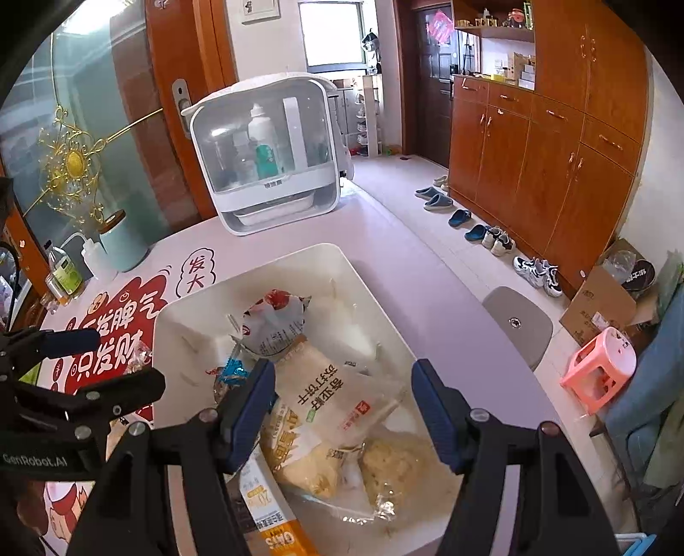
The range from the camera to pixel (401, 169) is 2.464 m.
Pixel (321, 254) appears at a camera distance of 0.310 m.
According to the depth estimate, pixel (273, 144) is 0.411 m from the camera.
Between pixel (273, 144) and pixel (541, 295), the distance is 1.520 m.
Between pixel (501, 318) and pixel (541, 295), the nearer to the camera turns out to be pixel (501, 318).
